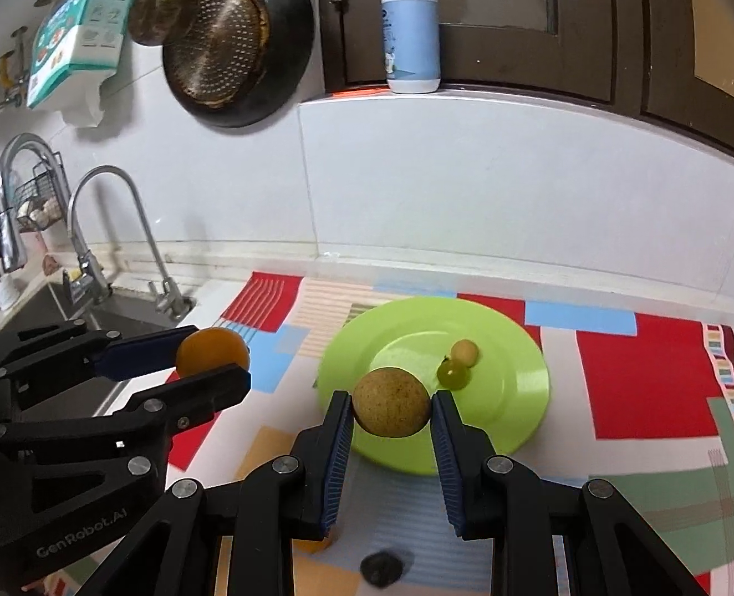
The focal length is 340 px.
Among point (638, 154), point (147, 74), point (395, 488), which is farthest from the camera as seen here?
point (147, 74)

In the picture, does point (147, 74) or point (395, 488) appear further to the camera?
point (147, 74)

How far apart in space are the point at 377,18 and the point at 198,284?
1.572 feet

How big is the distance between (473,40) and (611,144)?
7.83 inches

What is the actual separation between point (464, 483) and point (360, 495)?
202 mm

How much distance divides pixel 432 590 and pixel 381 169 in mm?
402

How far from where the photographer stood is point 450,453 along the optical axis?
3.17 inches

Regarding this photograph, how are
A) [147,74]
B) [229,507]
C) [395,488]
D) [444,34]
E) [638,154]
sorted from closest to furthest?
[229,507], [395,488], [638,154], [444,34], [147,74]

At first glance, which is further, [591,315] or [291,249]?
[291,249]

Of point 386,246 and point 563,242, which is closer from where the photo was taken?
point 563,242

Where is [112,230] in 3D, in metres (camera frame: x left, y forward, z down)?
(0.557, 0.580, -0.150)

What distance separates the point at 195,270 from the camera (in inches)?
21.18

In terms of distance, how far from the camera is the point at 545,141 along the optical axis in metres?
0.294

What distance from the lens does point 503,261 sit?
391mm

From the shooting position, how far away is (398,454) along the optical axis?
0.816 feet

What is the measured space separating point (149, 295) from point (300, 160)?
379 millimetres

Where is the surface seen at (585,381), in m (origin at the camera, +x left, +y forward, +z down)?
(-0.227, 0.296, 0.086)

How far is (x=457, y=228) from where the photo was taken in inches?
15.19

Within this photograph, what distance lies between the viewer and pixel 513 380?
0.298 meters

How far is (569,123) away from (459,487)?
14.00 inches

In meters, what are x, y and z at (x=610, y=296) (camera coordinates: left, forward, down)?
(-0.305, 0.350, -0.004)

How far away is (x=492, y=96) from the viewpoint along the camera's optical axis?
304 mm

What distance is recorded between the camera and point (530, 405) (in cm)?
26.7
